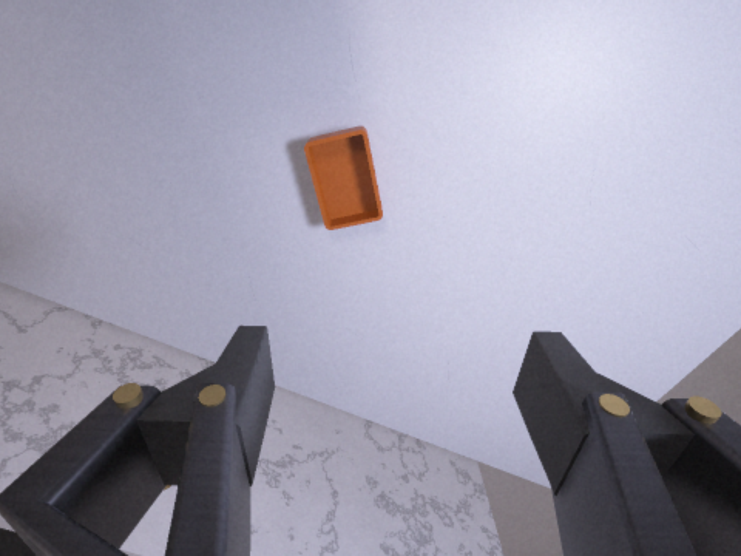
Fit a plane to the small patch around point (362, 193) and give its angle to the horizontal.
around 0 degrees
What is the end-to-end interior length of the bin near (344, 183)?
around 6.6 cm
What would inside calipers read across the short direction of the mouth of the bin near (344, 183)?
around 4.3 cm
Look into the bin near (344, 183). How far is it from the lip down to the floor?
around 1.9 cm
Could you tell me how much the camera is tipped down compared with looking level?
around 62 degrees
